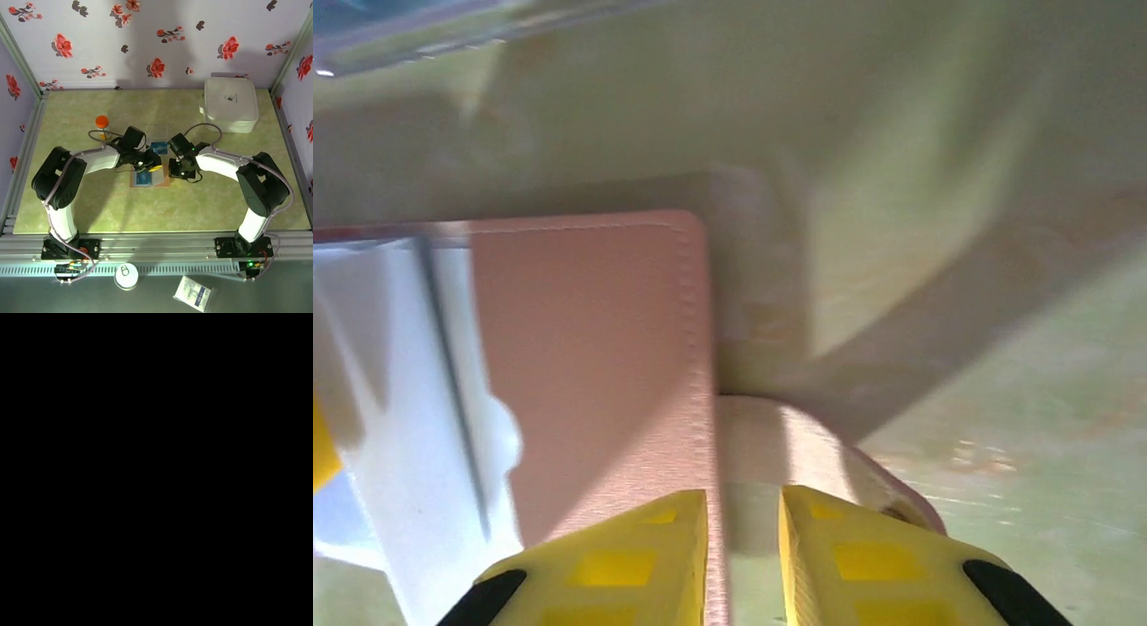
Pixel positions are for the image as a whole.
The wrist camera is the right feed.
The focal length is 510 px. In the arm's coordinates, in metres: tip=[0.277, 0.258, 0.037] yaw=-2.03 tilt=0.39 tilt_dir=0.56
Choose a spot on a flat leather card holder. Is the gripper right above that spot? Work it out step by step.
Flat leather card holder: at (586, 378)
Spot straight below the gripper: (775, 454)
Error right in the picture ≈ -0.043 m
Error up in the picture ≈ 0.015 m
Picture right, in the arm's axes = (cos(yaw), sin(yaw)) = (cos(-2.03), sin(-2.03)) = (-0.443, -0.896)
Picture up, in the arm's axes = (-sin(yaw), cos(yaw)) = (0.896, -0.443)
Move = error right × picture right + error up × picture up = -0.043 × (-0.443, -0.896) + 0.015 × (0.896, -0.443) = (0.032, 0.032) m
New position = tip + move = (0.277, 0.258) + (0.032, 0.032) = (0.309, 0.290) m
Distance to move = √(0.032² + 0.032²) = 0.045 m
Lined up (within 0.02 m)? 0.045 ≥ 0.02, so no
